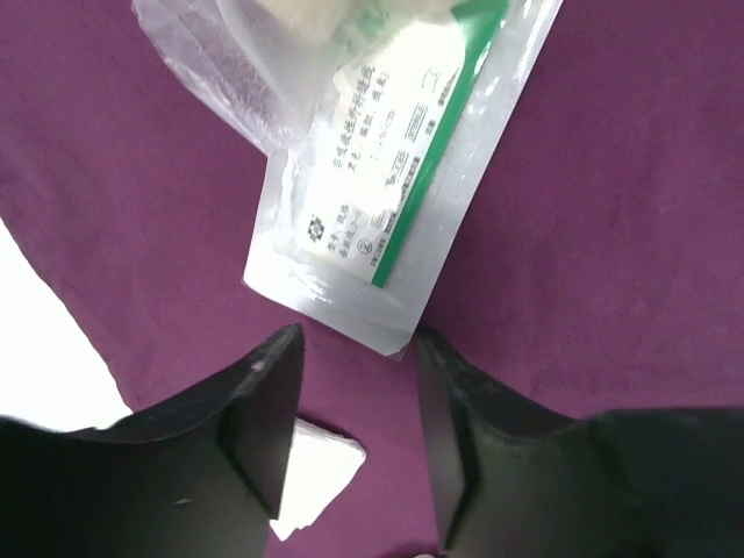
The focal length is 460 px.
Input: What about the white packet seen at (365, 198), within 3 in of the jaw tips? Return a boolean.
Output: True
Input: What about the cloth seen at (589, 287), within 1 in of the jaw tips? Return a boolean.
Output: False
